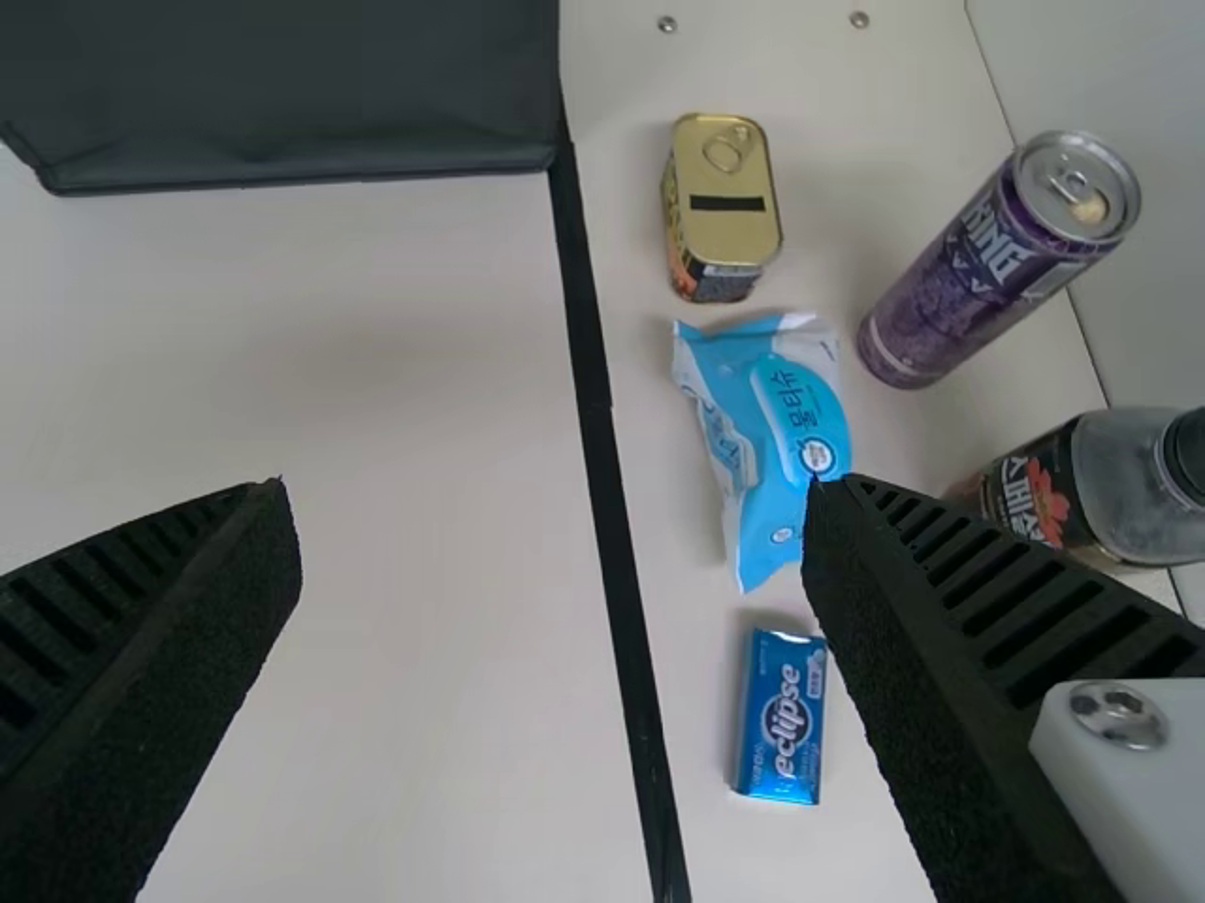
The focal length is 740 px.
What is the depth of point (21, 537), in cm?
36.1
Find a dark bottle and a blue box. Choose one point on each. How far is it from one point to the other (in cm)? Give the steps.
Dark bottle: at (1074, 490), depth ≈ 30.2 cm
Blue box: at (782, 715), depth ≈ 35.2 cm
Offset in the image plane ≈ 15.5 cm
Depth offset = 35.2 - 30.2 = 5.0 cm
Straight-line distance = sqrt(offset in the image plane^2 + depth offset^2) = sqrt(15.5^2 + 5.0^2) = 16.3 cm
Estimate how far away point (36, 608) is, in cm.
8.1
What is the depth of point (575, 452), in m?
0.40
